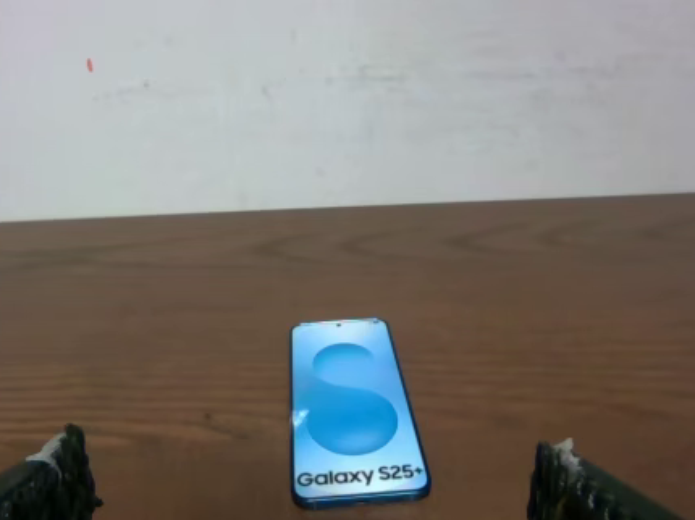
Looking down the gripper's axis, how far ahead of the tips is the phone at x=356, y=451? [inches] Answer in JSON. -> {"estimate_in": 6.1}
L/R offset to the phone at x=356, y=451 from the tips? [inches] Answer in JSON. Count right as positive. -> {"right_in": 0.9}
